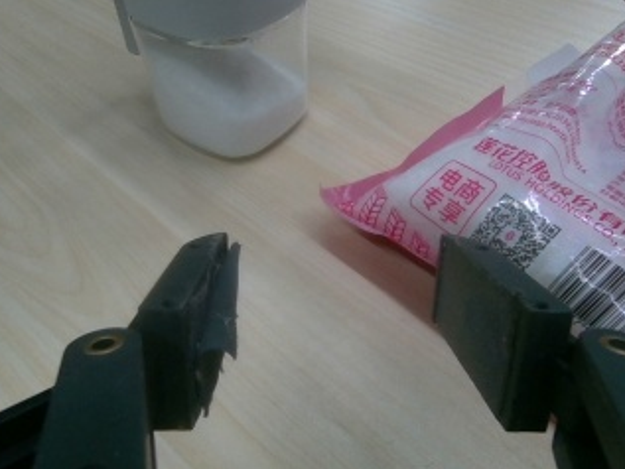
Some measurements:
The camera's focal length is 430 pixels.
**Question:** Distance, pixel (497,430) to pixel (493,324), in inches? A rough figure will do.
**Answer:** A straight line from pixel (497,430) to pixel (493,324) would be 3 inches long.

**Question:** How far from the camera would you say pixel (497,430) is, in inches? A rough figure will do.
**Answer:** Pixel (497,430) appears at a camera distance of 6 inches.

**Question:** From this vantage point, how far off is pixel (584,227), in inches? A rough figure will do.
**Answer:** The distance between the lens and pixel (584,227) is 5 inches.

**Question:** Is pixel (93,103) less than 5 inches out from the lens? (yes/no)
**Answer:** No.

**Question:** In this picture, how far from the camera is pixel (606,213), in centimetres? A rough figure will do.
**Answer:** From the lens, pixel (606,213) is about 14 centimetres away.

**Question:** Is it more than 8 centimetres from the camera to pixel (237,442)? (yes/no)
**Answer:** Yes.

